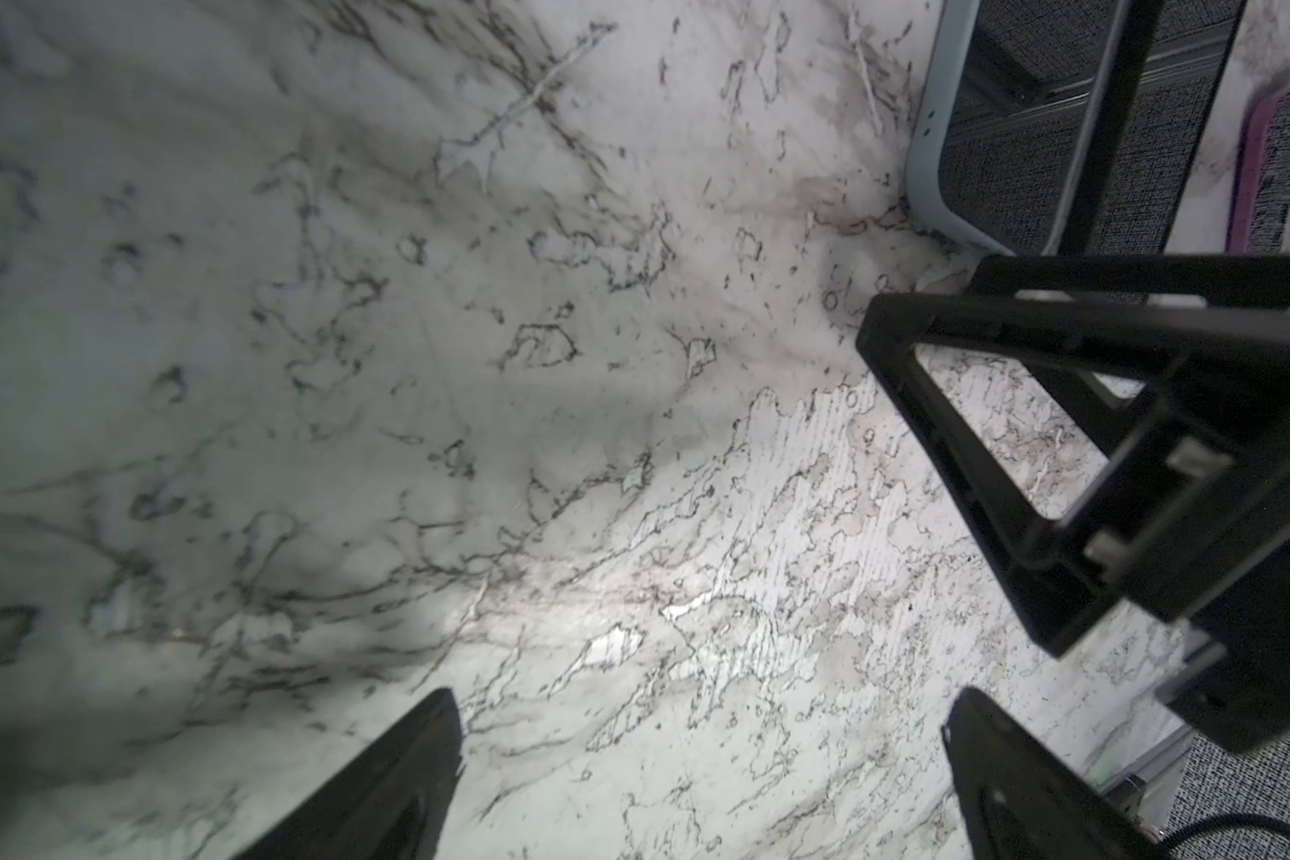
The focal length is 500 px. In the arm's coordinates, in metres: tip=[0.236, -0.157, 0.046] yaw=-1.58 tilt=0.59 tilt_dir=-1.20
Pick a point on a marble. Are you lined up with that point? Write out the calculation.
Marble: at (430, 266)
Spot straight below the gripper: (607, 607)
Gap right in the image ≈ -0.032 m
Gap up in the image ≈ 0.078 m
Image right, in the arm's axes = (cos(yaw), sin(yaw)) = (cos(-1.58), sin(-1.58)) = (-0.009, -1.000)
Image up, in the arm's axes = (-sin(yaw), cos(yaw)) = (1.000, -0.009)
Move = gap right · image right + gap up · image up = -0.032 · (-0.009, -1.000) + 0.078 · (1.000, -0.009) = (0.078, 0.031) m
New position = tip + move = (0.236, -0.157) + (0.078, 0.031) = (0.314, -0.126) m
Distance to move = √(0.078² + 0.031²) = 0.084 m
Lined up (within 0.02 m)? 0.084 ≥ 0.02, so no
